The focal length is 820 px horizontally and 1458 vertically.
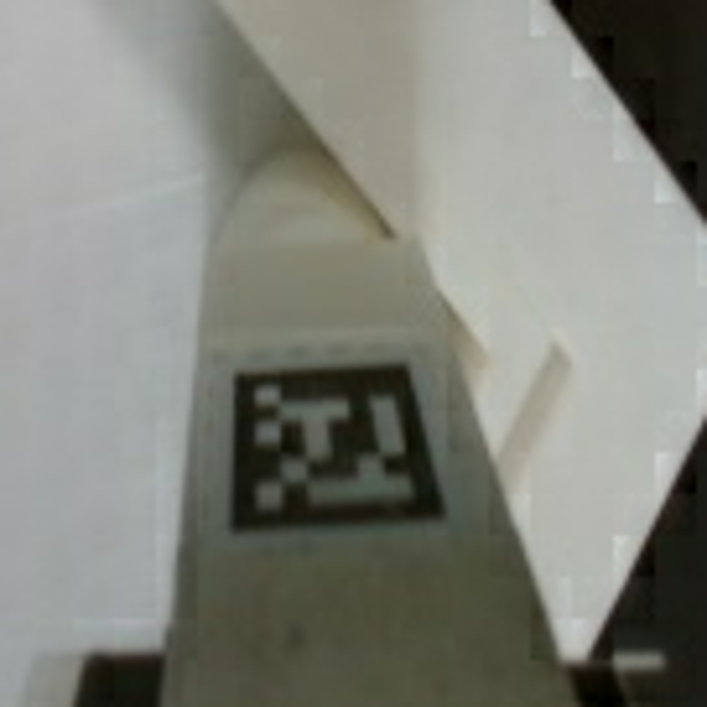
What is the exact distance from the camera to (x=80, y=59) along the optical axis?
0.135 m

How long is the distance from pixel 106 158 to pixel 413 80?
2.21 inches

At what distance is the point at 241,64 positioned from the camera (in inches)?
5.47

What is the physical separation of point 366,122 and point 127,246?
5.0 centimetres

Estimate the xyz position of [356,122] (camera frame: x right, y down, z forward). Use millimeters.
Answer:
(0, -19, 117)

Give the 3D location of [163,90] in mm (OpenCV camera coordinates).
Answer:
(-33, -25, 138)

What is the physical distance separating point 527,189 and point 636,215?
0.017 metres

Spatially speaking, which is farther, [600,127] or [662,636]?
[662,636]

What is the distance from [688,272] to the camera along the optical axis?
0.424ft

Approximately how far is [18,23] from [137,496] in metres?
0.053

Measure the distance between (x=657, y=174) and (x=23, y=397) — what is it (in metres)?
0.109

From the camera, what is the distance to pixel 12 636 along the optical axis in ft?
0.511

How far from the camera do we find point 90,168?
0.457ft

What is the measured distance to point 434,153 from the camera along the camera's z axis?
0.120 m

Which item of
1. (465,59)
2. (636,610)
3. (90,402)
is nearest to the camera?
(465,59)

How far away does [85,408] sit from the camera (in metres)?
0.148

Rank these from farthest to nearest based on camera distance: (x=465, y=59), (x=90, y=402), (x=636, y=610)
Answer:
(x=636, y=610) > (x=90, y=402) > (x=465, y=59)

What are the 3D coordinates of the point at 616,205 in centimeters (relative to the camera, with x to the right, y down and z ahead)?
(3.9, -1.3, 12.5)

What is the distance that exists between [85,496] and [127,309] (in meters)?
0.023

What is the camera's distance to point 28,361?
0.145 m

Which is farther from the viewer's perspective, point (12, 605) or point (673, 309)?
point (12, 605)

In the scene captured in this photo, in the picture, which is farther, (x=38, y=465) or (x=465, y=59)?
(x=38, y=465)

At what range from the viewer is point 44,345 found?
0.475ft
